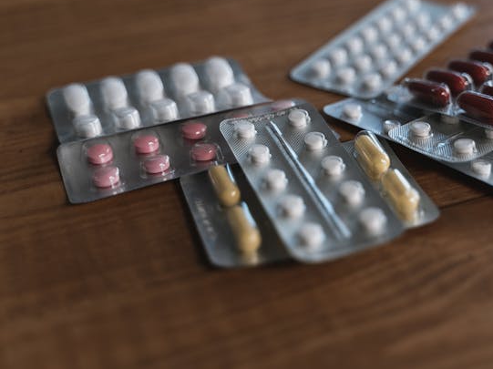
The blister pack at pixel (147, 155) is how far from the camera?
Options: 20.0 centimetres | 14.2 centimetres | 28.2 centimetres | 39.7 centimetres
39.7 centimetres
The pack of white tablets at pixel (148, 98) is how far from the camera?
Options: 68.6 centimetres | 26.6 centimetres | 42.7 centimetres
42.7 centimetres
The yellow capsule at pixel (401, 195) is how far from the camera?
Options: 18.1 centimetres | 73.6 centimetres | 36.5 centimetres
36.5 centimetres
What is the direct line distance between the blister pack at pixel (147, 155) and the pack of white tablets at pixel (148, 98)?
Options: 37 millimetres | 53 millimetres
37 millimetres
